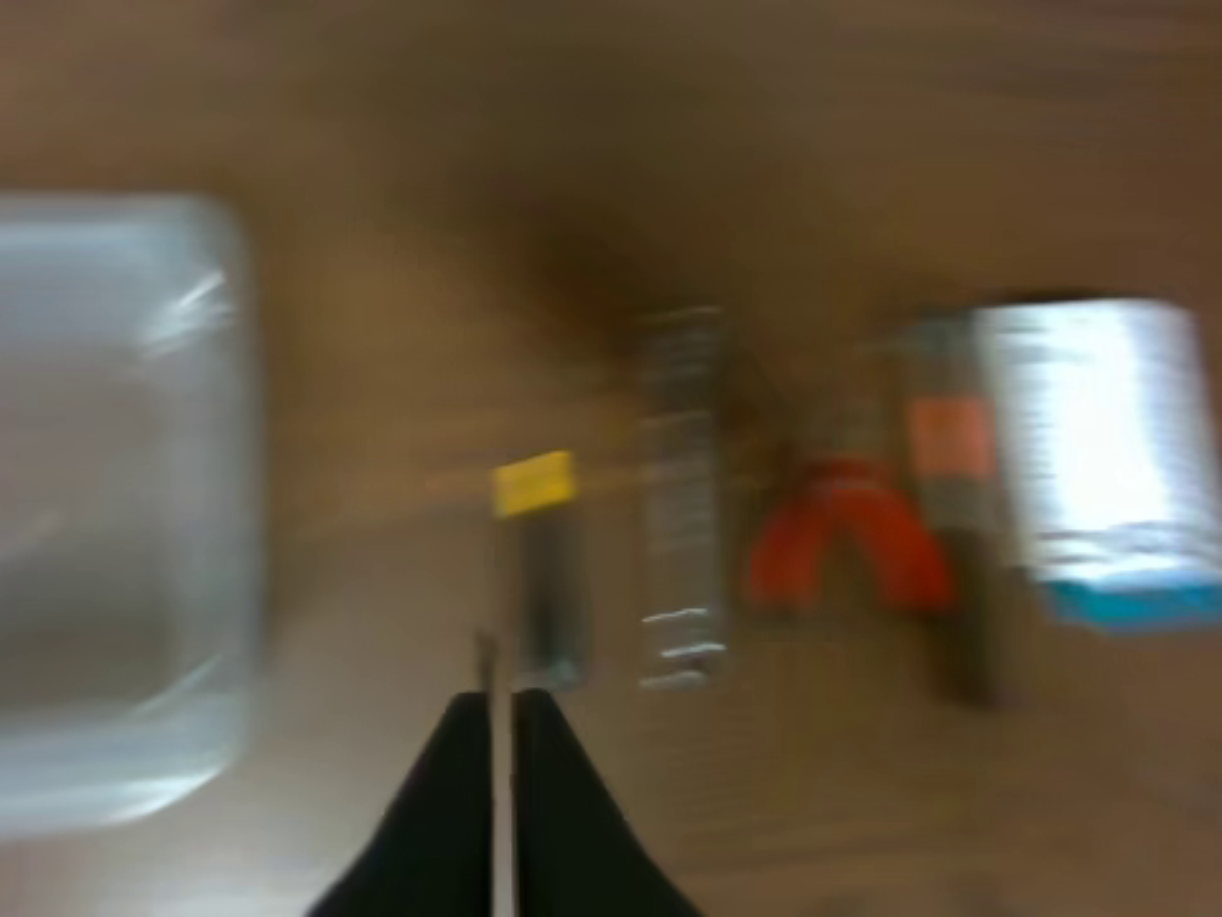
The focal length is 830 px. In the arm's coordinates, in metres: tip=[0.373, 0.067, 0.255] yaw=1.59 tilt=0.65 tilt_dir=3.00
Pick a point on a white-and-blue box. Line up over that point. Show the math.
White-and-blue box: at (1108, 459)
Spot straight below the gripper: (424, 664)
Gap right in the image ~ 0.328 m
Gap up in the image ~ 0.098 m
Image right, in the arm's axes = (cos(yaw), sin(yaw)) = (cos(1.59), sin(1.59)) = (-0.019, 1.000)
Image up, in the arm's axes = (-sin(yaw), cos(yaw)) = (-1.000, -0.019)
Move = gap right * image right + gap up * image up = 0.328 * (-0.019, 1.000) + 0.098 * (-1.000, -0.019) = (-0.104, 0.326) m
Target = tip + move = (0.373, 0.067) + (-0.104, 0.326) = (0.269, 0.393) m
Length of the move = sqrt((-0.104)**2 + 0.326**2) = 0.342 m
Lined up already (within 0.02 m)? 0.342 >= 0.02, so no
